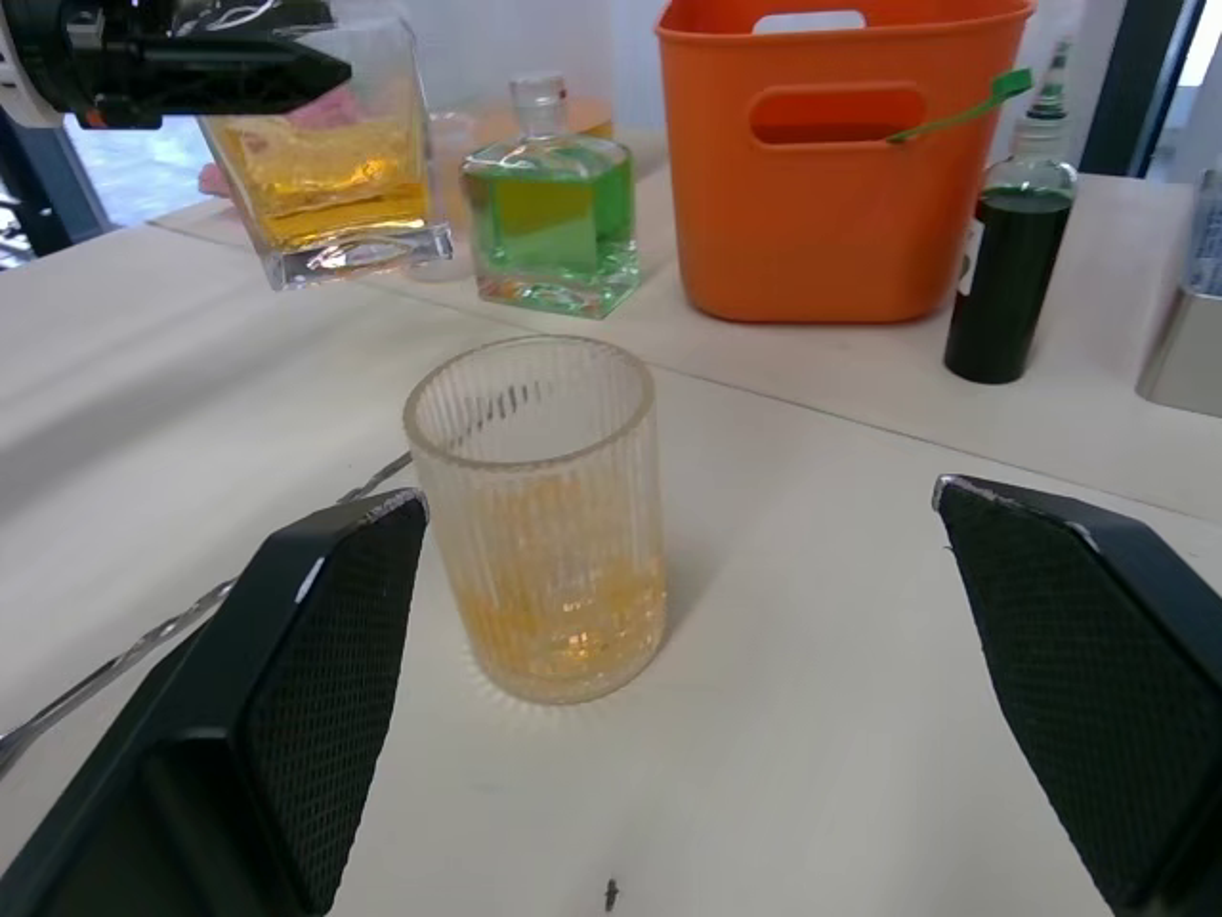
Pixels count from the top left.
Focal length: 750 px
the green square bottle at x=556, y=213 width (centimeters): 9.6
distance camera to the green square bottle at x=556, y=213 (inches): 16.3
